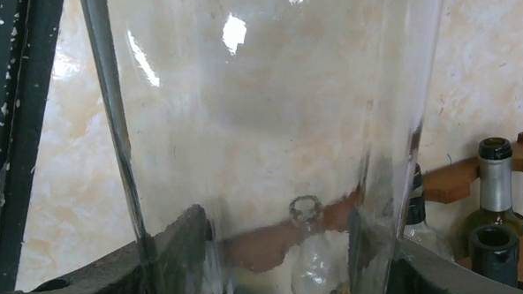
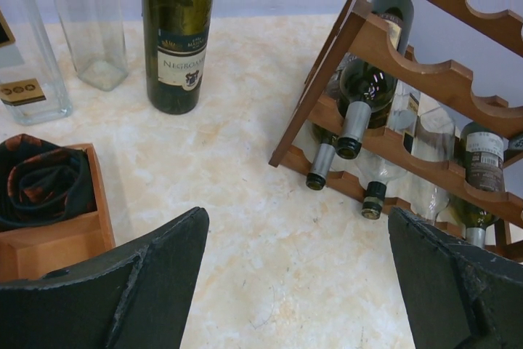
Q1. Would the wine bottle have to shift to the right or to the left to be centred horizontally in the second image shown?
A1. right

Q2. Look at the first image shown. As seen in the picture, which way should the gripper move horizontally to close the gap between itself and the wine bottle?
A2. right

